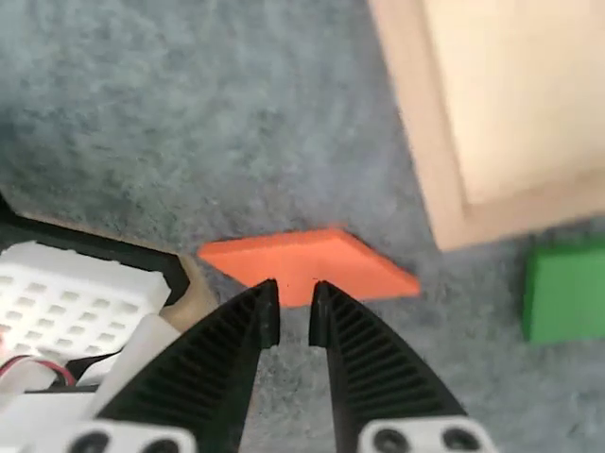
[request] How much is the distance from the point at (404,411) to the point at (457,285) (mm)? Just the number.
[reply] 75
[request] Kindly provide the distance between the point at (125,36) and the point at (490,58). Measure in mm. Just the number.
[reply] 96
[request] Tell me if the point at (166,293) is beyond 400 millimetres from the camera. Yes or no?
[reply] no
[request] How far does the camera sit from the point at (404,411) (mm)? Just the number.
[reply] 82
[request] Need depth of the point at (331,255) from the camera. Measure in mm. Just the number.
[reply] 136
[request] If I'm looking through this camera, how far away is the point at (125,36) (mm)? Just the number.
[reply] 114
